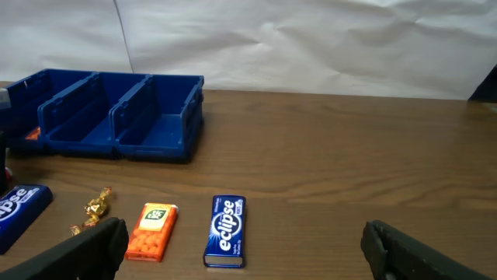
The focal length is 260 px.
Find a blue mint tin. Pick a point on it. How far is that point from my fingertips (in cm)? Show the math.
Where the fingertips would meet: pixel (247, 220), depth ≈ 9.9 cm
Blue mint tin: pixel (223, 253), depth ≈ 24.1 cm
Forward = object depth - fingertip depth = 24.1 - 9.9 = 14.2 cm
Right of the fingertips ≈ -2.3 cm
Down from the fingertips ≈ 7.5 cm
Distance = sqrt(forward^2 + right^2 + down^2) = sqrt(14.2^2 + (-2.3)^2 + 7.5^2) = 16.2 cm
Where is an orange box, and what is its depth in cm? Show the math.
Position in the image: (149, 236)
Edges: (141, 260), (161, 203)
Size in pixels = sqrt((161 - 141)^2 + (260 - 203)^2) = 60 px
Real size ≈ 6.2 cm
Distance = focal length * real size / size in pixels = 260 * 6.2 / 60 = 26.9 cm
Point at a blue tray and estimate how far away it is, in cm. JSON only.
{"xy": [128, 100], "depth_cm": 36.9}
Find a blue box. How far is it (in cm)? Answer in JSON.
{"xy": [26, 201], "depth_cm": 28.1}
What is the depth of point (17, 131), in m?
0.402
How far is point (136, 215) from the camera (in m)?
0.298
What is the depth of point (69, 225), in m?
0.285
